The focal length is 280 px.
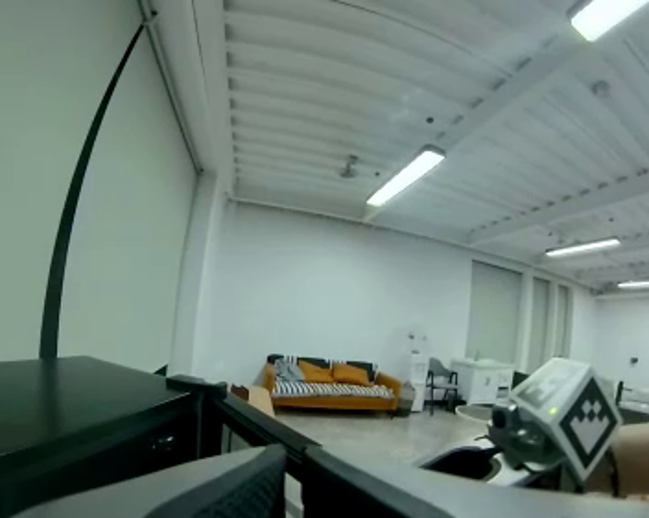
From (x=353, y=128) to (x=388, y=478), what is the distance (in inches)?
111.65

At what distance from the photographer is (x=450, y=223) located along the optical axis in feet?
15.03

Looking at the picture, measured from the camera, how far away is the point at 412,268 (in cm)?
454.9

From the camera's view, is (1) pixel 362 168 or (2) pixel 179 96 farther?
(1) pixel 362 168

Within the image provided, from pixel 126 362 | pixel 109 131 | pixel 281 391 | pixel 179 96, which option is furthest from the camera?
pixel 281 391

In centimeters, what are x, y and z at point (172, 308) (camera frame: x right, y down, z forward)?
(-144.9, 44.2, 239.3)

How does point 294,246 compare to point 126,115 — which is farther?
point 294,246

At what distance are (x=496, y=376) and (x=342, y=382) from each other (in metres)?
2.83

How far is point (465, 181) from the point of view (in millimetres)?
3211

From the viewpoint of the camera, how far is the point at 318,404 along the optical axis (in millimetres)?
3132

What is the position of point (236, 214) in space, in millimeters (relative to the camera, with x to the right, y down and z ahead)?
(-1244, -662, 3929)

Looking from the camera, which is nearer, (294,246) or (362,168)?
(362,168)

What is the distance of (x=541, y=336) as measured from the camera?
16.881ft

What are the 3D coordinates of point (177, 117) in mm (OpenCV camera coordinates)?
(-1079, -1132, 1916)

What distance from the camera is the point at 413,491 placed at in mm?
59

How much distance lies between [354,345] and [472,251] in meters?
2.90

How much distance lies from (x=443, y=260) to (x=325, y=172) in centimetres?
266.8

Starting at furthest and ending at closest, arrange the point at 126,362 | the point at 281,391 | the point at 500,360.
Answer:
the point at 500,360
the point at 281,391
the point at 126,362

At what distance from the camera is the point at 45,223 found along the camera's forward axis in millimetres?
716

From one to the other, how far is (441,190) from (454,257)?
5.773 feet

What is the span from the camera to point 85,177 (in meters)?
0.91

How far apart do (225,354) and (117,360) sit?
7.771ft

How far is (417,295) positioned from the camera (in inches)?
176.65
